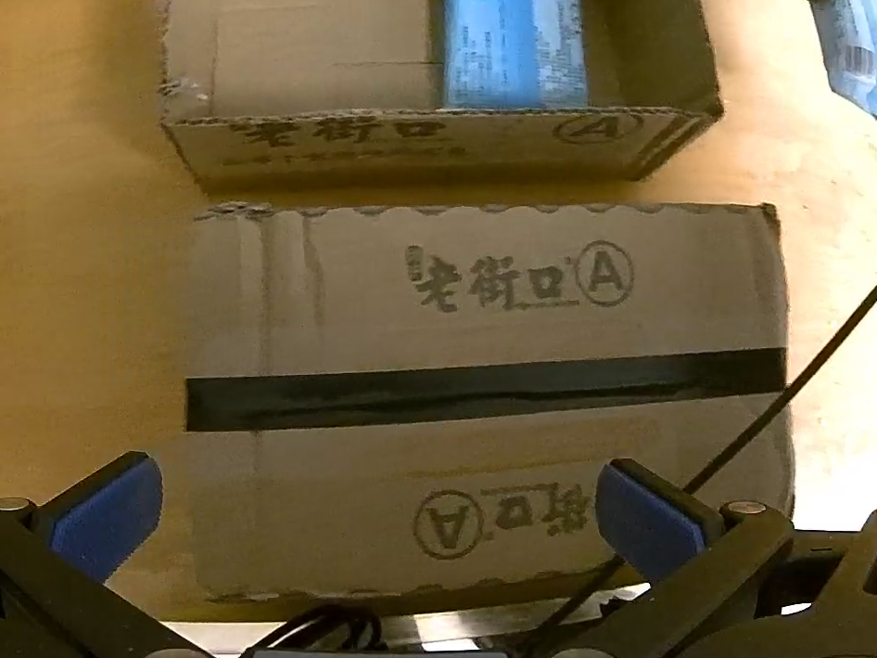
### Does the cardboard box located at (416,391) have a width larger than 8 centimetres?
Yes

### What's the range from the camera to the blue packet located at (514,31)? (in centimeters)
31.9 centimetres

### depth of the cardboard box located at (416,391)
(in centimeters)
22.4 centimetres

